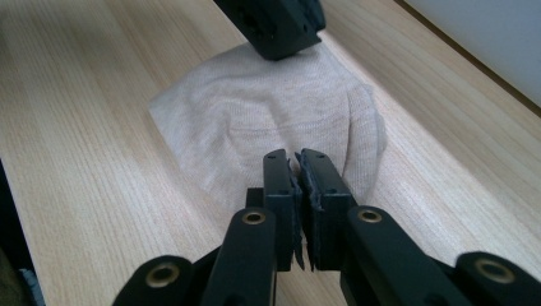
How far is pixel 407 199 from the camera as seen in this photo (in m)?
0.117

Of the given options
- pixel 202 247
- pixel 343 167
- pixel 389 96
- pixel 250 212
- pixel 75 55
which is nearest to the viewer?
pixel 250 212

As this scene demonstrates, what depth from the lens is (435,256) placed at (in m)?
0.108

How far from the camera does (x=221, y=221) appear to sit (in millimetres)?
118

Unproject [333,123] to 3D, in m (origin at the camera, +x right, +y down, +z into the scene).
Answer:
(0.021, -0.010, 0.092)

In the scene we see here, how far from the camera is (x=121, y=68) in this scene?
152 millimetres

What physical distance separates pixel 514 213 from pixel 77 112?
20.8cm

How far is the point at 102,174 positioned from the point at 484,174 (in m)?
0.171

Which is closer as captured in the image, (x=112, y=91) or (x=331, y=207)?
(x=331, y=207)

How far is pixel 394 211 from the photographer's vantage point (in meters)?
0.116

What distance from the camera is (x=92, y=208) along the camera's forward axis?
0.124 meters

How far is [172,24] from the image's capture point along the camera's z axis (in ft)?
0.530

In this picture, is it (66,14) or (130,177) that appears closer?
(130,177)

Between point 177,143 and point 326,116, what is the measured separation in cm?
5.6

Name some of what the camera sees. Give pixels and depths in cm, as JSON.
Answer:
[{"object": "cloth", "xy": [267, 120], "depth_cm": 9.6}]

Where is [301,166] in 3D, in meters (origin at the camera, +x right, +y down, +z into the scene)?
(0.009, 0.004, 0.082)

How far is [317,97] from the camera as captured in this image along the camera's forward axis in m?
0.094
